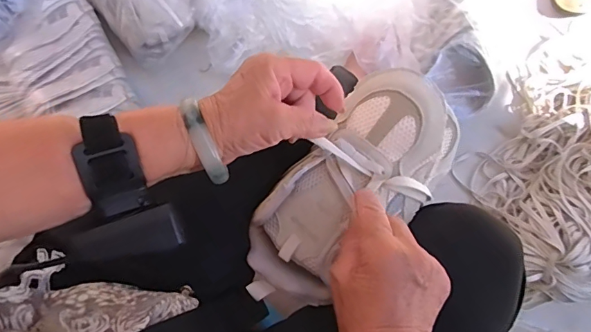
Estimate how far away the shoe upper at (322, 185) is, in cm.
37.9
